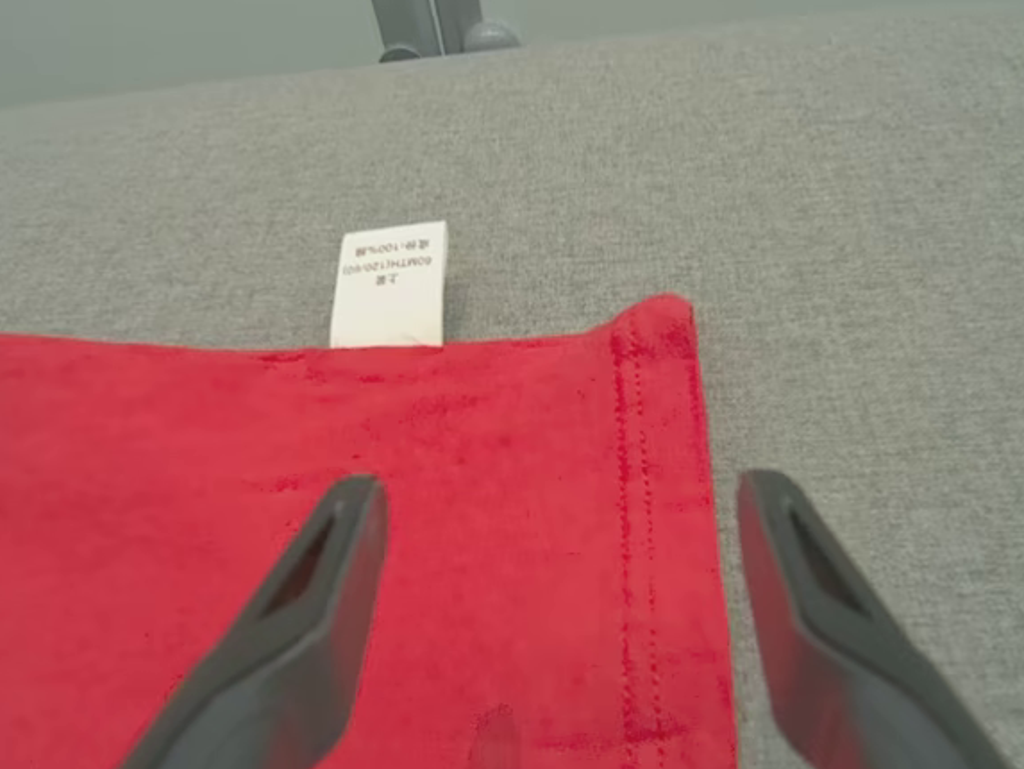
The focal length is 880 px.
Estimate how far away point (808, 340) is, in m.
0.198
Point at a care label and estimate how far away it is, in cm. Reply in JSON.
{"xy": [388, 258], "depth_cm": 22.2}
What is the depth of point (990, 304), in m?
0.200
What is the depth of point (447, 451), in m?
0.187
